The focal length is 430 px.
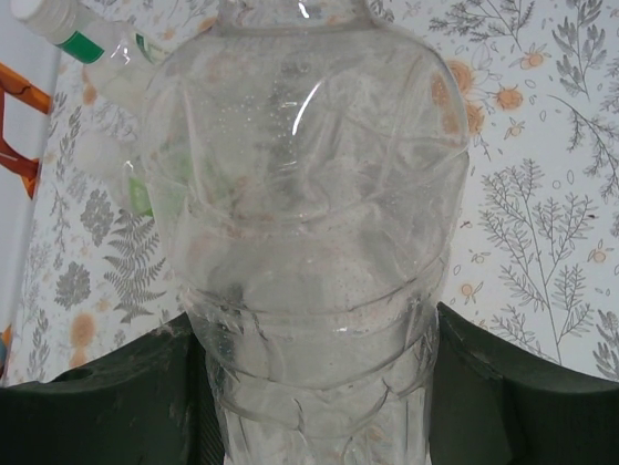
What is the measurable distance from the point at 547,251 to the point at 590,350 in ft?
0.249

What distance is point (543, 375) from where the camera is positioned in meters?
0.073

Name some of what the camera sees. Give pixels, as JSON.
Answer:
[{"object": "clear plastic bottle", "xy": [315, 227]}]

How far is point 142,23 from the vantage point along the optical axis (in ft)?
1.928

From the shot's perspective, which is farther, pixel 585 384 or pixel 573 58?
pixel 573 58

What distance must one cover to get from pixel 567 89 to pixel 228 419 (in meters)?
0.364

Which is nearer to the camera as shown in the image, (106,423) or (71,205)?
(106,423)

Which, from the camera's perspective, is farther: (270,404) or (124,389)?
(270,404)

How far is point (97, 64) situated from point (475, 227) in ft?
1.127

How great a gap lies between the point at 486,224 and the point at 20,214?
62.8 centimetres

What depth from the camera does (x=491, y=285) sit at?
33.6 cm

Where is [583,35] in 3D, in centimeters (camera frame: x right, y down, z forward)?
(22.2, -16.0, 34.5)

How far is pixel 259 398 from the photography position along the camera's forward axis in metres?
0.103

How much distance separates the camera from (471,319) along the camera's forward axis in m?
0.337

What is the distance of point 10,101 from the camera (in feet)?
2.065

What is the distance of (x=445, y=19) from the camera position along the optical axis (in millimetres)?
400

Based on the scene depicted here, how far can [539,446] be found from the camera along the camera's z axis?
0.196 feet

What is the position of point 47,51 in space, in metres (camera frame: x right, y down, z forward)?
(-0.407, -0.281, 0.683)
